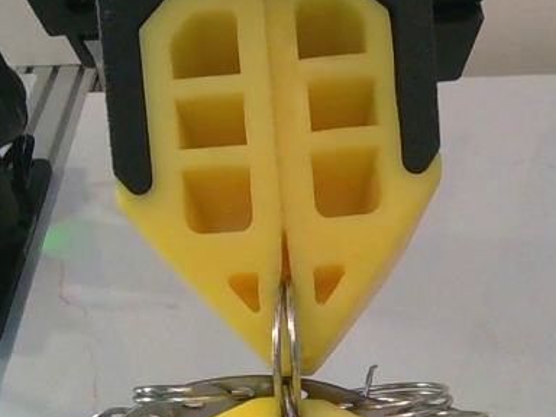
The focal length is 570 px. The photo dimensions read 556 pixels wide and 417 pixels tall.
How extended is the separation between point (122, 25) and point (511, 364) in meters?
0.325

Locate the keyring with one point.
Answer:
(285, 339)

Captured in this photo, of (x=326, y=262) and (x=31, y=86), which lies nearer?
(x=326, y=262)

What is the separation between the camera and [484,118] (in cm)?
58.4

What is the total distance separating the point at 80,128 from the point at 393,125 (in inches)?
20.33

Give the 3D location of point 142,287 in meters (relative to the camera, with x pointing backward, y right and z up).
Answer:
(-0.386, -0.092, -0.054)

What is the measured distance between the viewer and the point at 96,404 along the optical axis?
1.029 feet

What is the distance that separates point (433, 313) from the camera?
372 mm

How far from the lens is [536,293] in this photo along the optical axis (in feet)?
1.270

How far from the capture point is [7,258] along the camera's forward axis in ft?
1.290

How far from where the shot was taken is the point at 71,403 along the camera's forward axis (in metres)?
0.314

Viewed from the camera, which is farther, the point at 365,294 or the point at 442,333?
the point at 442,333

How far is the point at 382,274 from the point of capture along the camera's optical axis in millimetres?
91

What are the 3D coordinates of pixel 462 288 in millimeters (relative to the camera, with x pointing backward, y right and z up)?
(-390, 128, -56)

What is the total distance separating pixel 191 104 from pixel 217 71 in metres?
0.013

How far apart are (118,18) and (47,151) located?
1.548 feet

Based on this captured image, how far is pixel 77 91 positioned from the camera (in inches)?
24.29

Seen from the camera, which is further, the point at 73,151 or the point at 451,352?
the point at 73,151
